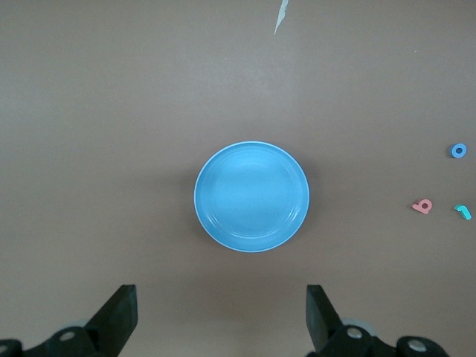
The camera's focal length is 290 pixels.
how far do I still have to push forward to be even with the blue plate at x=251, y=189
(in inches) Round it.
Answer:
14
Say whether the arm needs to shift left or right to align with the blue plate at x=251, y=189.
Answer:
right
